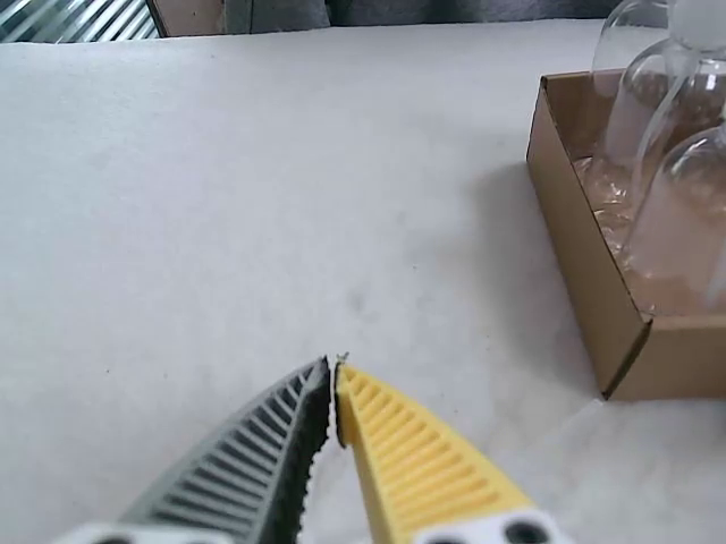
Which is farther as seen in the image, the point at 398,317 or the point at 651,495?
the point at 398,317

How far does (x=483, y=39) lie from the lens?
49.4 cm

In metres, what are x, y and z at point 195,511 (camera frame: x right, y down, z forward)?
(-0.028, 0.039, 0.085)

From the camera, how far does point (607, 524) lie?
0.705 feet

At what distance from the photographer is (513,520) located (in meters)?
0.08

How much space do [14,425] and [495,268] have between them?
276 mm

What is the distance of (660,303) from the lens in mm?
269

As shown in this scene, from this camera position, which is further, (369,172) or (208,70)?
(208,70)

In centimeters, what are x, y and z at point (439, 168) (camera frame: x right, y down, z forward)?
(5.5, -7.7, 37.3)

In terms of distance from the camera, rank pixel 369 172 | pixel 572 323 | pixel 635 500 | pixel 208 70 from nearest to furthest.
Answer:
pixel 635 500, pixel 572 323, pixel 369 172, pixel 208 70

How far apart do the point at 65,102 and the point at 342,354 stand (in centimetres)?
38.7

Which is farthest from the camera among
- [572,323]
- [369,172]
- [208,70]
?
[208,70]

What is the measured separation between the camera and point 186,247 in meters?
0.34

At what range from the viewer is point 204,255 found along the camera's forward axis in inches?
13.05

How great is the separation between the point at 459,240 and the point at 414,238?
1.13 inches

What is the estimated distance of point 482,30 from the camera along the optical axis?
1.659 ft

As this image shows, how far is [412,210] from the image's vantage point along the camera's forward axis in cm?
34.7

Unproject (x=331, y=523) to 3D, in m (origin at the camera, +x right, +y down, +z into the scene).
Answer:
(-0.014, 0.108, 0.223)

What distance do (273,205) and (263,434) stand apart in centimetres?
27.0

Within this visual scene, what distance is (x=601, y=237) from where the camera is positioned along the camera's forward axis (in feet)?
0.78

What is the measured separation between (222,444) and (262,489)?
14 mm

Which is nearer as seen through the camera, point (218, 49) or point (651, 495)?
point (651, 495)

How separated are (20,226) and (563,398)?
373mm
